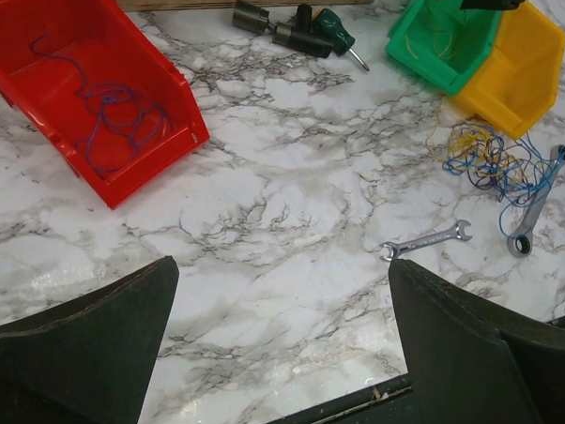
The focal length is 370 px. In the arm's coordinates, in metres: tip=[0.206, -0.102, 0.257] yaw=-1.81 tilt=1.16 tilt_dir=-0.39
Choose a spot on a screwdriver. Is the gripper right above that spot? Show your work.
Screwdriver: at (327, 21)
Going straight down, the gripper lands at: (213, 298)
Error right in the image ≈ 0.115 m
Error up in the image ≈ 0.343 m
Image right, in the arm's axes = (cos(yaw), sin(yaw)) = (cos(-1.81), sin(-1.81)) = (-0.237, -0.972)
Image up, in the arm's axes = (-sin(yaw), cos(yaw)) = (0.972, -0.237)
Move = error right × image right + error up × image up = 0.115 × (-0.237, -0.972) + 0.343 × (0.972, -0.237) = (0.306, -0.193) m
Target = tip + move = (0.206, -0.102) + (0.306, -0.193) = (0.512, -0.295) m
Length of the move = √(0.306² + (-0.193)²) = 0.362 m
Lined up (within 0.02 m)? 0.362 ≥ 0.02, so no
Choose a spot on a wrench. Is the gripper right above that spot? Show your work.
Wrench: at (455, 232)
Going straight down, the gripper lands at: (213, 298)
Error right in the image ≈ 0.314 m
Error up in the image ≈ 0.093 m
Image right, in the arm's axes = (cos(yaw), sin(yaw)) = (cos(-1.81), sin(-1.81)) = (-0.237, -0.972)
Image up, in the arm's axes = (-sin(yaw), cos(yaw)) = (0.972, -0.237)
Move = error right × image right + error up × image up = 0.314 × (-0.237, -0.972) + 0.093 × (0.972, -0.237) = (0.016, -0.327) m
Target = tip + move = (0.206, -0.102) + (0.016, -0.327) = (0.222, -0.429) m
Length of the move = √(0.016² + (-0.327)²) = 0.327 m
Lined up (within 0.02 m)? 0.327 ≥ 0.02, so no
